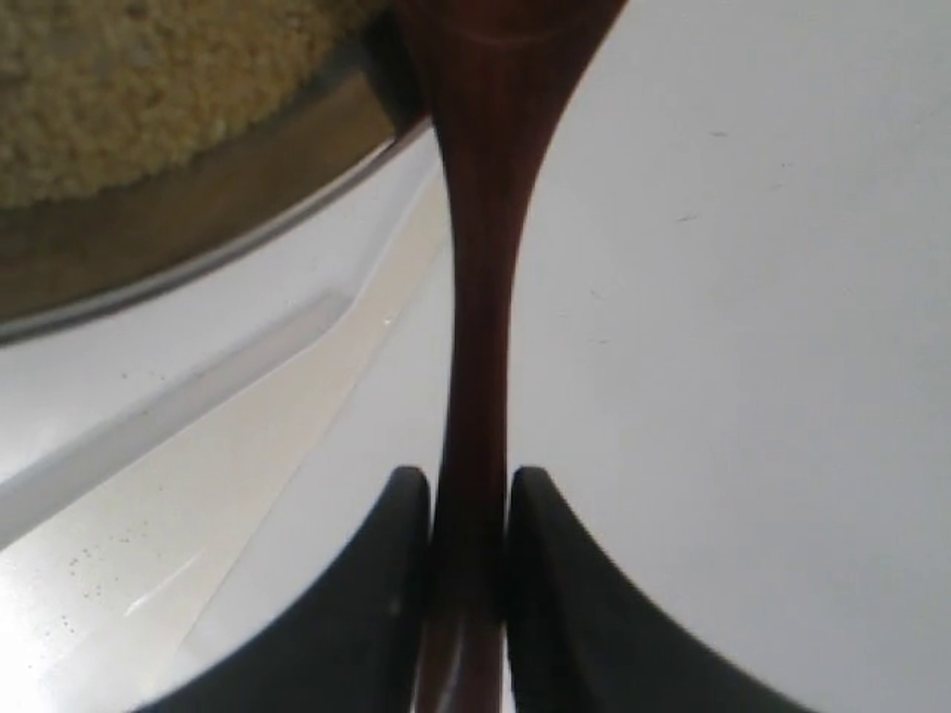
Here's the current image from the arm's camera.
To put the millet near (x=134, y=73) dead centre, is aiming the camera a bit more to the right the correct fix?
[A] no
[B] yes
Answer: A
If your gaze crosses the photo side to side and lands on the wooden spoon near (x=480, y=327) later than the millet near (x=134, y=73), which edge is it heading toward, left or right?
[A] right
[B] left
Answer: A
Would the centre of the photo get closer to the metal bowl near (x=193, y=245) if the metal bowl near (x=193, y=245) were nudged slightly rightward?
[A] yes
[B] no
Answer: A
